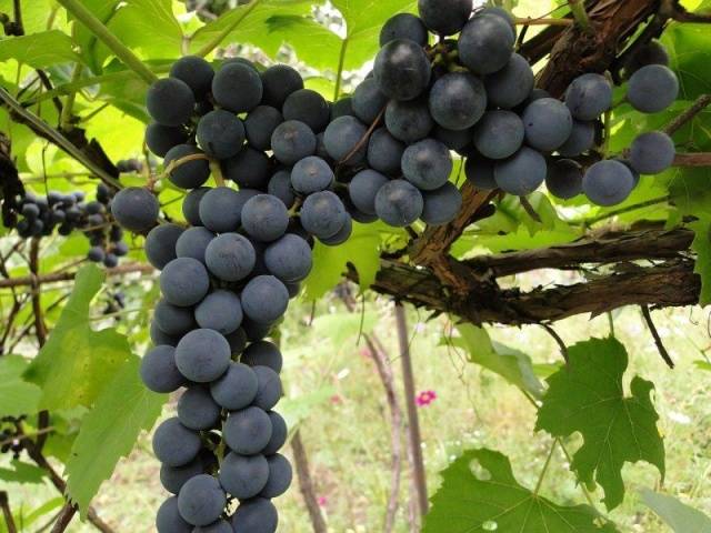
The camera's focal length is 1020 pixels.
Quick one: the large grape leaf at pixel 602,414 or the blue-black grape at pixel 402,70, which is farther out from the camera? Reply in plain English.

Looks like the large grape leaf.

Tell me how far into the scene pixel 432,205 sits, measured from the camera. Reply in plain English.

Somewhere near 33.3 cm.

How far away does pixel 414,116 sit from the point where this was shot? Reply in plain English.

31.9 cm or so.

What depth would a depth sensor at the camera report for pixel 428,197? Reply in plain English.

Depth: 33.3 cm.

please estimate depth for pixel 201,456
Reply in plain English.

The camera is 33.7 cm from pixel 201,456.

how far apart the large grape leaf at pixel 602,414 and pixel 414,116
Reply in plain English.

The distance is about 21.4 cm.

